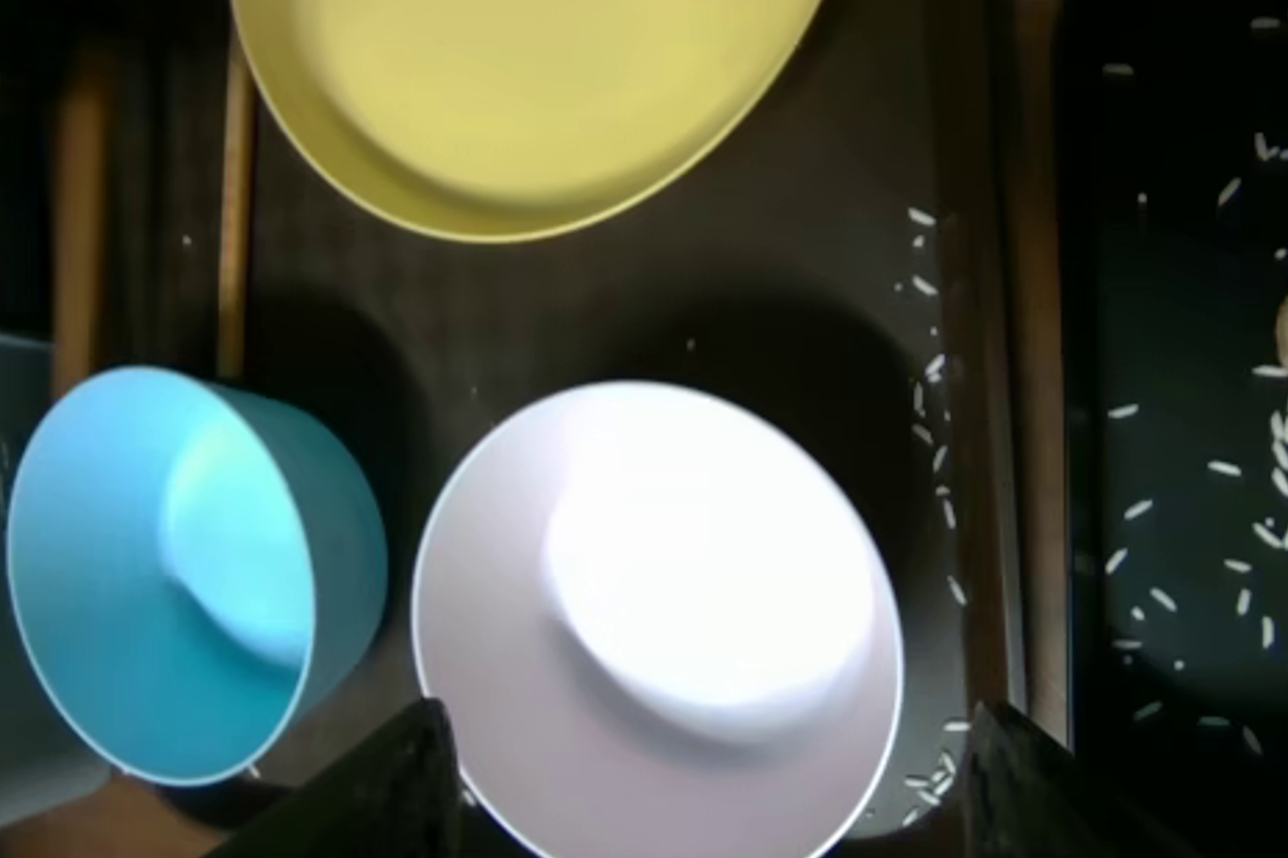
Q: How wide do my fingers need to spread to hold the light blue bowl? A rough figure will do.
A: Just about 12 centimeters.
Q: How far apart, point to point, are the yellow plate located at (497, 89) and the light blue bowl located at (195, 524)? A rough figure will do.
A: Around 18 centimeters, point to point.
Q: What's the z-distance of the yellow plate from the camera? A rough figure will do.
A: It's 25 centimeters away.
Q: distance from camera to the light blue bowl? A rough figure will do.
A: About 30 centimeters from the camera.
